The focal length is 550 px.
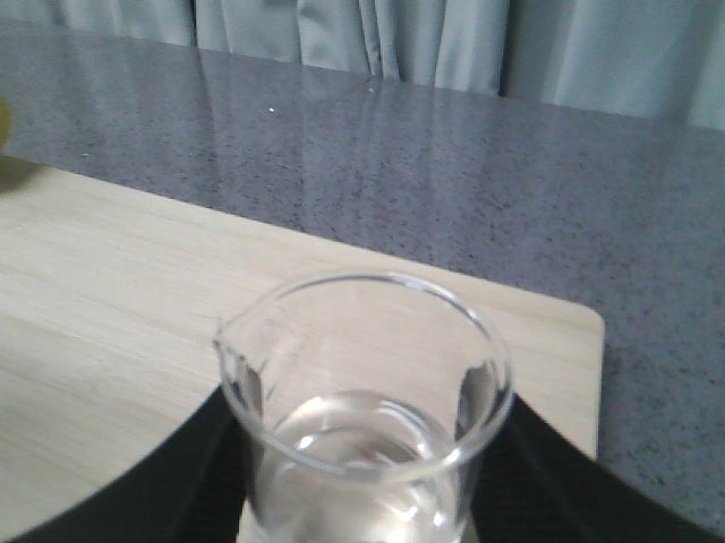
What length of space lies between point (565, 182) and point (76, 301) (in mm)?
283

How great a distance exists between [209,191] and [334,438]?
0.739ft

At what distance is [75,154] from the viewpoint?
35.3 centimetres

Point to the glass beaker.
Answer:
(368, 414)

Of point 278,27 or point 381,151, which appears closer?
point 381,151

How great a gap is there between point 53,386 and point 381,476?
131 millimetres

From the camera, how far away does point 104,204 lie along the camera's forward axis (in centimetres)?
26.2

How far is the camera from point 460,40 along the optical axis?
496 millimetres

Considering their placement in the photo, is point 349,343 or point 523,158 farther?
point 523,158

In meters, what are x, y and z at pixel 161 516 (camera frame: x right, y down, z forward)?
(-0.024, 0.030, 0.066)

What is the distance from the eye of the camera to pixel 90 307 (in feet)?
0.658

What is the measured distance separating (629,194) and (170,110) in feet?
1.097

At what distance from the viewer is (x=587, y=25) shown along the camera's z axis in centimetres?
44.8

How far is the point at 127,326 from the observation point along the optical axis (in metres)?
0.192

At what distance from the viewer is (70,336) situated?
0.188 metres

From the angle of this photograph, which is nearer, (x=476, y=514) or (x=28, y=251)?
(x=476, y=514)

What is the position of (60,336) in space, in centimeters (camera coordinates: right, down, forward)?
(-10.3, 2.6, 18.8)

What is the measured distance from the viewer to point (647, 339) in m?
0.225
